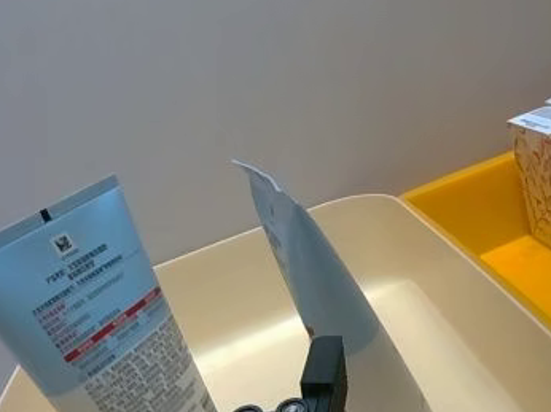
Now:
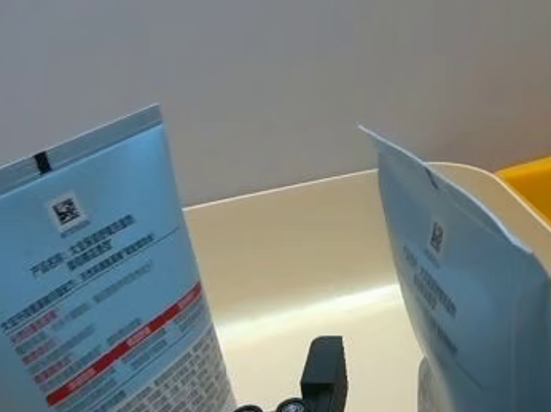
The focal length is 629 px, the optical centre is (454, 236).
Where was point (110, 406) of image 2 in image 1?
[106, 364]
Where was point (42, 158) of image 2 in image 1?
[44, 212]
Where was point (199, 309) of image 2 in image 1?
[160, 304]
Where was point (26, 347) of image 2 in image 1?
[48, 325]
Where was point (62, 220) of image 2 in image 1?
[61, 249]
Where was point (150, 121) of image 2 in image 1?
[111, 184]
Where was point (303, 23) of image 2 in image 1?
[228, 108]
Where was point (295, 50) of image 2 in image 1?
[226, 129]
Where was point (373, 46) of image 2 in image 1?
[285, 116]
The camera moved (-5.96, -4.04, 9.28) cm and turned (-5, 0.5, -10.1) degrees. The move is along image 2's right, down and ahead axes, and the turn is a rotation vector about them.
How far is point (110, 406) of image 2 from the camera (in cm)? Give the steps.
Match in image 1: (106, 364)
Lens distortion: small
With the camera's turn undone = (106, 364) rotated by (5, -0.5, 10.1) degrees = (90, 246)
Shift in y = 246 - 406 = -160 px
Pixels from centre = 246 - 236 = 10 px
Depth = (focal length * move down - pixels from centre * move ahead) / shift = (629 * (-4.04) - 10 * 9.28) / (-160) = (-2541.16 - 92.8) / (-160) = -2633.96 / (-160) = 16.5 cm
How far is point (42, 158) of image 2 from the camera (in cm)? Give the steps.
Match in image 1: (44, 212)
Lens distortion: small
With the camera's turn undone = (44, 212) rotated by (5, -0.5, 10.1) degrees = (47, 83)
Shift in y = 83 - 158 = -75 px
Pixels from centre = 83 - 236 = -153 px
Depth = (focal length * move down - pixels from centre * move ahead) / shift = (629 * (-4.04) - (-153) * 9.28) / (-75) = (-2541.16 - (-1419.84)) / (-75) = -1121.32 / (-75) = 15.0 cm
